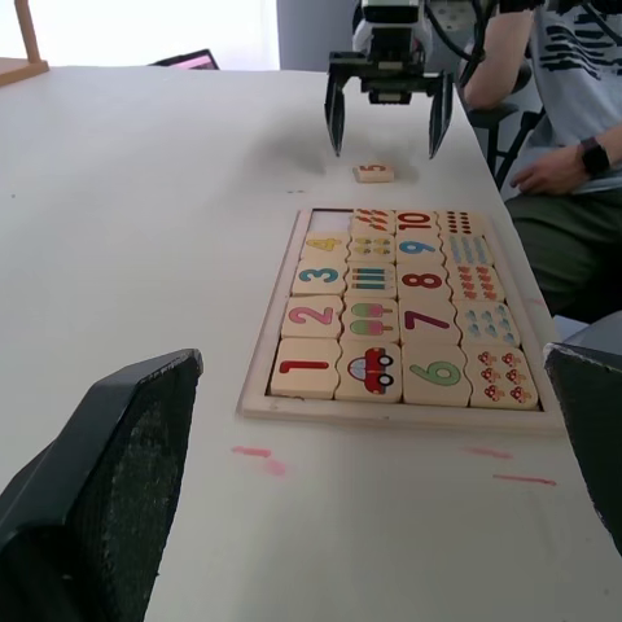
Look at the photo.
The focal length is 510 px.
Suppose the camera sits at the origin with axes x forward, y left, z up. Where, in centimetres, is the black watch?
(88.3, -46.8, 26.2)
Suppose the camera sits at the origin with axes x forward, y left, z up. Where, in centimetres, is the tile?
(22.4, 0.9, -2.8)
